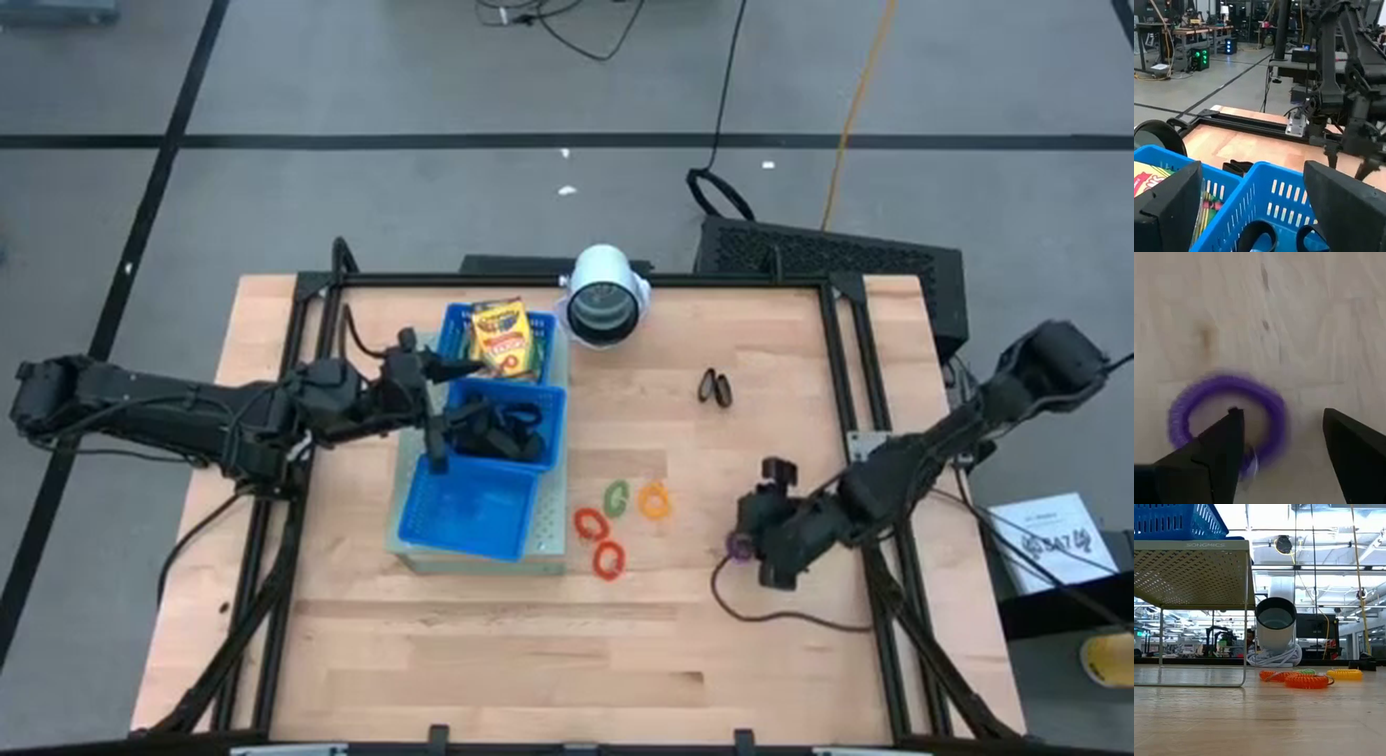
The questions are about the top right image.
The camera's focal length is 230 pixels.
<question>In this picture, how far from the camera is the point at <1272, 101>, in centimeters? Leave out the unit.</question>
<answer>337.9</answer>
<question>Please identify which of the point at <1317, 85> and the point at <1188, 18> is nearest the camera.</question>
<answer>point at <1317, 85></answer>
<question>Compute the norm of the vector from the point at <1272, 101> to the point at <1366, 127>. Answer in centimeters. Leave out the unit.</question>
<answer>295.6</answer>
